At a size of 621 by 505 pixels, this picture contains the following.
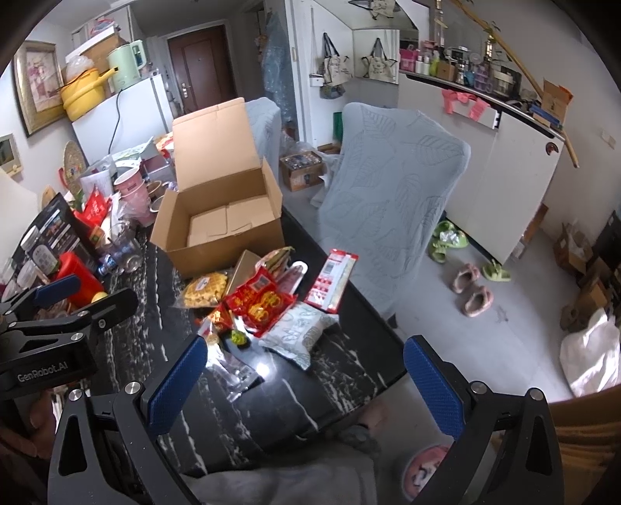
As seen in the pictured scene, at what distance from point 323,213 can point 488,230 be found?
3.930 ft

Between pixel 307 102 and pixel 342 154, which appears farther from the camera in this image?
pixel 307 102

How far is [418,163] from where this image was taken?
55.5 cm

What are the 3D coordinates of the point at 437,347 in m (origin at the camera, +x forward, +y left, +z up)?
(1.013, -0.657, -0.407)

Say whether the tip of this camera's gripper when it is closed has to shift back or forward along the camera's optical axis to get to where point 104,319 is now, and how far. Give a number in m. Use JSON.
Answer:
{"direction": "back", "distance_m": 0.032}

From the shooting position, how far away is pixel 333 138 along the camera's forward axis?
2.194 m

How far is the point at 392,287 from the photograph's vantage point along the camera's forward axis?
0.687 meters

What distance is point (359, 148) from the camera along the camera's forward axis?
68.6cm

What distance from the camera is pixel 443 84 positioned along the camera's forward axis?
3.197ft

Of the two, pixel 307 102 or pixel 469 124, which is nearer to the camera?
pixel 469 124

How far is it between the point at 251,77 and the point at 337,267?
331.6 centimetres

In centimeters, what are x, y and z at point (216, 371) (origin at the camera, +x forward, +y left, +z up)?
(31.6, 13.3, -15.9)

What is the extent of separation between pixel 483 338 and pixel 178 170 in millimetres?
1524

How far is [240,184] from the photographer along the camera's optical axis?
0.595 metres

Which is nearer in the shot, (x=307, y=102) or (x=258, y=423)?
(x=258, y=423)

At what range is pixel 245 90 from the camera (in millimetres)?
2745

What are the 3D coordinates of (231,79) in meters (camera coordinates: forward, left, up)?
(2.869, 1.206, 3.003)

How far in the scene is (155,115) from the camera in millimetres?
821

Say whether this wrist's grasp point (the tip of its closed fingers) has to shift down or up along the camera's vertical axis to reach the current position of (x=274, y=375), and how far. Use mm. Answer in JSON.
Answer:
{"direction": "down", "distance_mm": 132}

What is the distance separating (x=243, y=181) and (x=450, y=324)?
1.179 metres

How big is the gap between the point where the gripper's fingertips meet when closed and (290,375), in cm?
24.4

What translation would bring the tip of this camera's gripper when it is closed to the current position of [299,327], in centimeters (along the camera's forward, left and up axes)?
(20.8, 1.0, -5.3)

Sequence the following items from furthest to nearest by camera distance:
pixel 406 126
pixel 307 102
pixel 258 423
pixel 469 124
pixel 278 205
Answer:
pixel 307 102, pixel 469 124, pixel 406 126, pixel 278 205, pixel 258 423

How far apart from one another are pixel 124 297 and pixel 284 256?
0.293m

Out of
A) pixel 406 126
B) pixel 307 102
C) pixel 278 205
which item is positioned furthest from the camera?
pixel 307 102

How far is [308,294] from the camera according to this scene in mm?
417

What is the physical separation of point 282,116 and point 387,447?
255.5 centimetres
